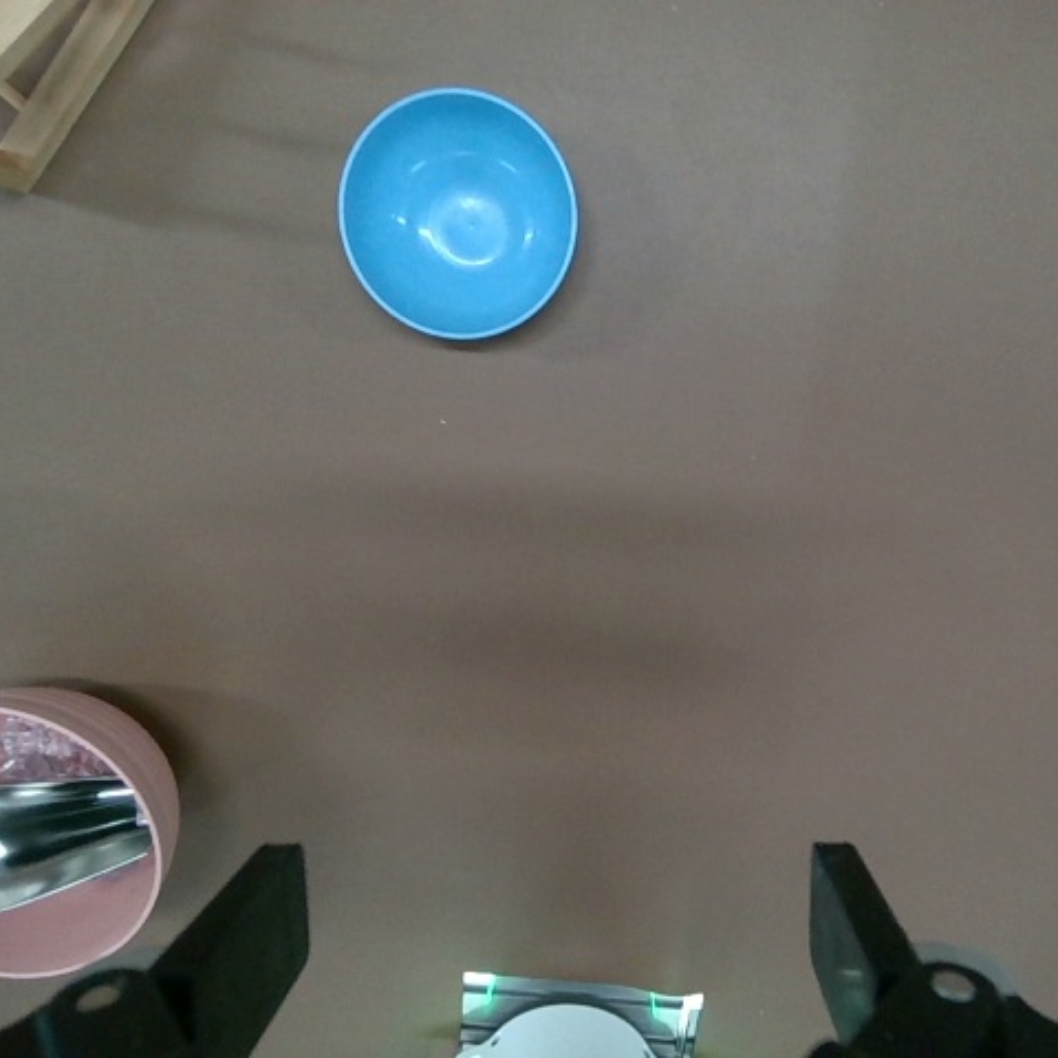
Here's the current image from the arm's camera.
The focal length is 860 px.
Input: The blue bowl at pixel (x=459, y=210) — how wide is it in reality? (Unit: centimeters)
Output: 13.3 cm
